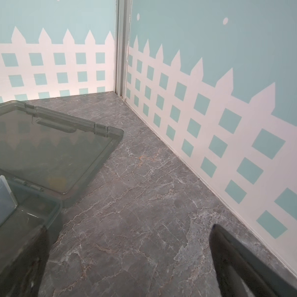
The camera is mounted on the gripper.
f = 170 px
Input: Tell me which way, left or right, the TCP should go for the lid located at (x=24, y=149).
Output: Left.
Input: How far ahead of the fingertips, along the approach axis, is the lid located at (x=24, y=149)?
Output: 0.207 meters.
